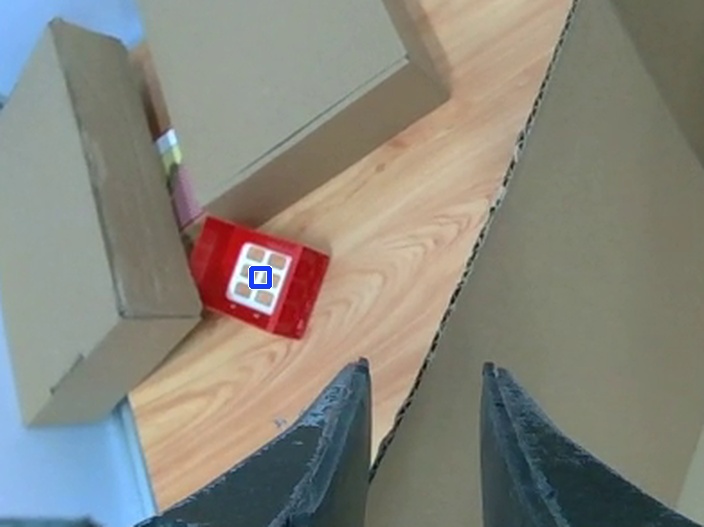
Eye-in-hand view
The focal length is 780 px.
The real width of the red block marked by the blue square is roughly 64 mm.
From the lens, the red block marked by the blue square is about 550 mm away.
